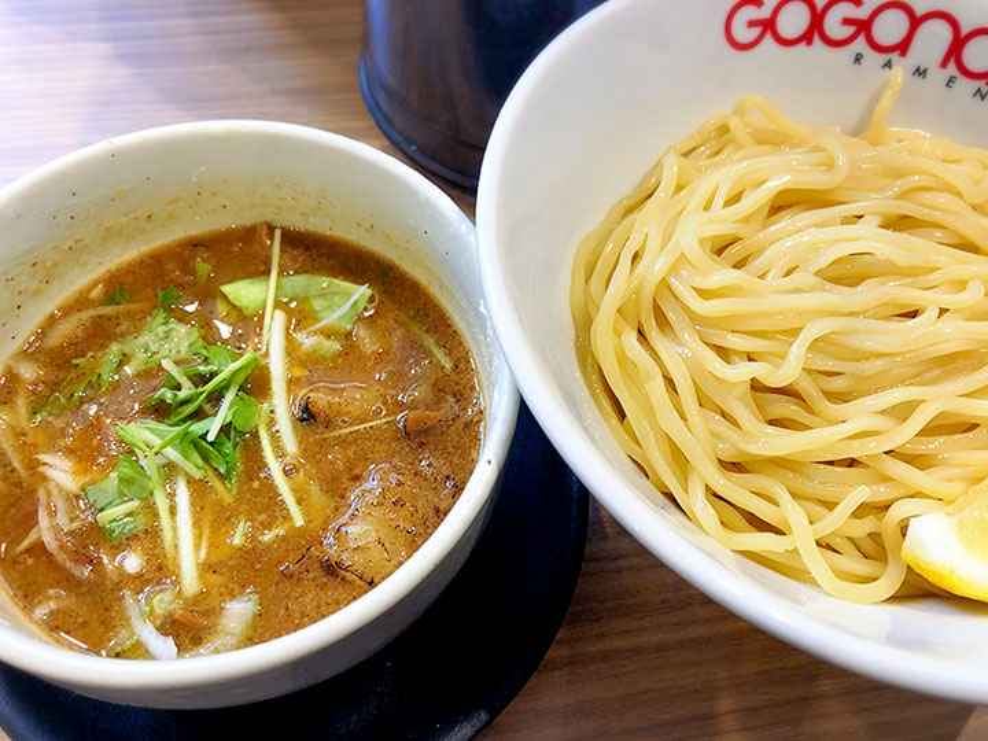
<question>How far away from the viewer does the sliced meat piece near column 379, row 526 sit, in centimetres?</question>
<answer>Approximately 27.6 cm</answer>
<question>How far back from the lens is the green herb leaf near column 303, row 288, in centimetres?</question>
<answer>Approximately 31.7 cm</answer>
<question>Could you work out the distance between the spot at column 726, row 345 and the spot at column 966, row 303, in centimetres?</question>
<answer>Approximately 5.0 cm</answer>
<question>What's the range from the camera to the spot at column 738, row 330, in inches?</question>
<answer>Approximately 10.7 in</answer>
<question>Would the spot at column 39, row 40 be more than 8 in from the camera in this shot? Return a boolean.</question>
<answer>True</answer>
